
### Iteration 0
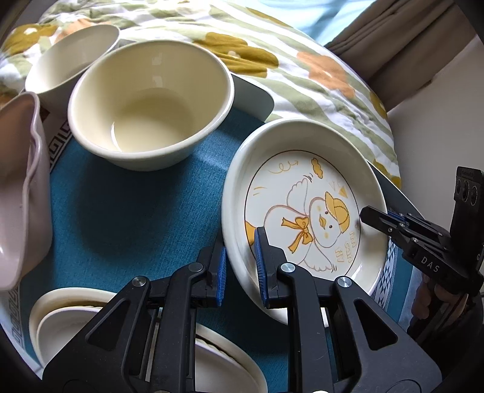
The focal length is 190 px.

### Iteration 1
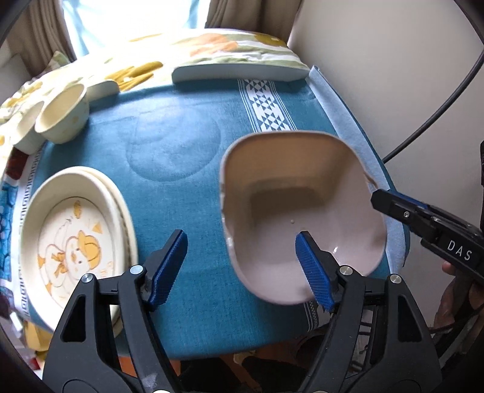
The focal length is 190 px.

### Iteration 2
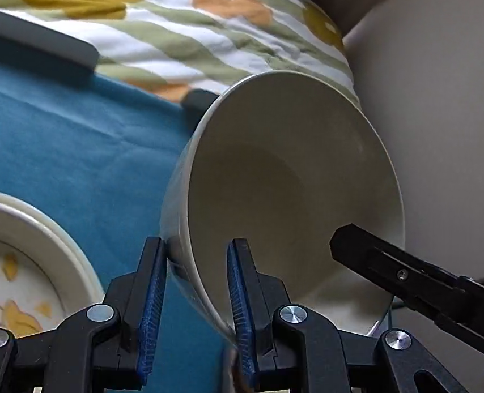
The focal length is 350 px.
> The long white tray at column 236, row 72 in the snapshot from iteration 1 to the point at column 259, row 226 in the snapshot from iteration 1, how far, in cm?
about 26.3 cm

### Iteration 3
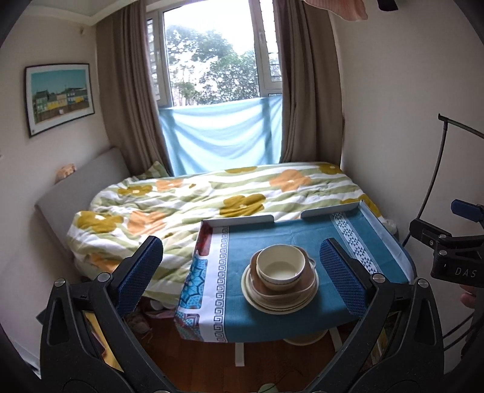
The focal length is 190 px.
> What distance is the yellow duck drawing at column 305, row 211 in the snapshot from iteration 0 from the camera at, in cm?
about 14.8 cm
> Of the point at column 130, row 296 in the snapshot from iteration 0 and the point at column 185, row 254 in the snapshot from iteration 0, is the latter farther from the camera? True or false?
true
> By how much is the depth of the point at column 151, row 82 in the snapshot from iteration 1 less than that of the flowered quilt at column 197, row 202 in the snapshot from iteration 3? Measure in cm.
67.0 cm
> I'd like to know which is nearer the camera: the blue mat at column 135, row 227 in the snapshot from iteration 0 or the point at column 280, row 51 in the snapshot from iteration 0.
the blue mat at column 135, row 227 in the snapshot from iteration 0
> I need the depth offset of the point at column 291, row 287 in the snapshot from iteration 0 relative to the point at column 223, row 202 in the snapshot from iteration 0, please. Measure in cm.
about -3.7 cm
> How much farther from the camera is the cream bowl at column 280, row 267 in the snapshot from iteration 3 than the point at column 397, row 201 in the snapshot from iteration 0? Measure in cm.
22.6 cm
